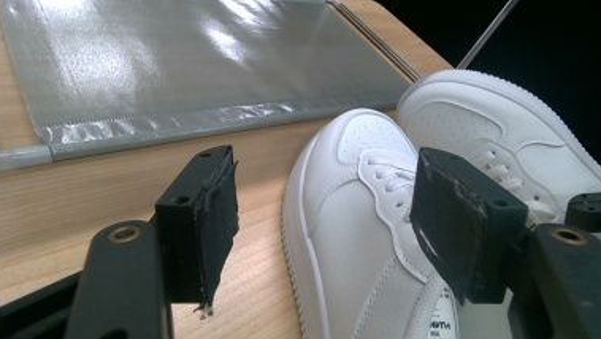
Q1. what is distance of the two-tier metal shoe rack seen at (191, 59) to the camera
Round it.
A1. Estimated at 13 in.

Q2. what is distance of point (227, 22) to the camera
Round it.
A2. Estimated at 16 in.

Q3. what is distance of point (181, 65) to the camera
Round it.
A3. Estimated at 13 in.

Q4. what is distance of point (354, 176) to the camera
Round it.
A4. Estimated at 8 in.

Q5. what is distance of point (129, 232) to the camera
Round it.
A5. Estimated at 3 in.

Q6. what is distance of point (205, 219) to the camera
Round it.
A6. Estimated at 3 in.

